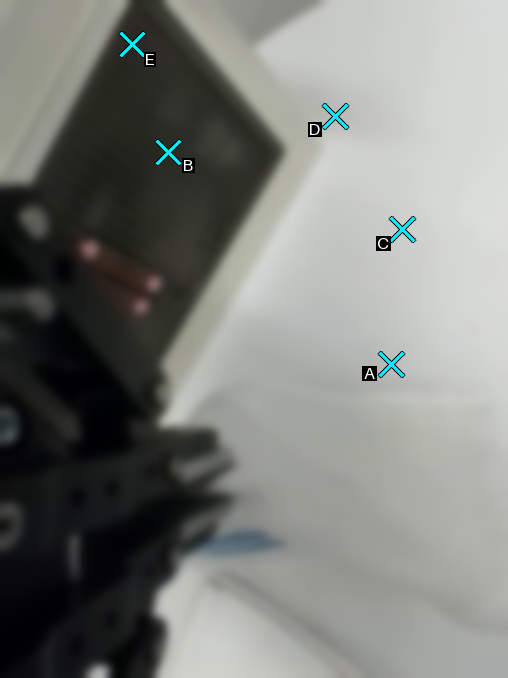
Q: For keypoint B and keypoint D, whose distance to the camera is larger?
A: keypoint D
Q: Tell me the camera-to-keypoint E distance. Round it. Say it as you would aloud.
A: thirty-nine centimetres
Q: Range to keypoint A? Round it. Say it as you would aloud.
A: forty-seven centimetres
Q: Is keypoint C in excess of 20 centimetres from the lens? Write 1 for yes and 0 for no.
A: 1
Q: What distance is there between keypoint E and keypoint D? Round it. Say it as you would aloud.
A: twenty-seven centimetres
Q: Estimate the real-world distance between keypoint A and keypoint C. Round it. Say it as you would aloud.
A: thirteen centimetres
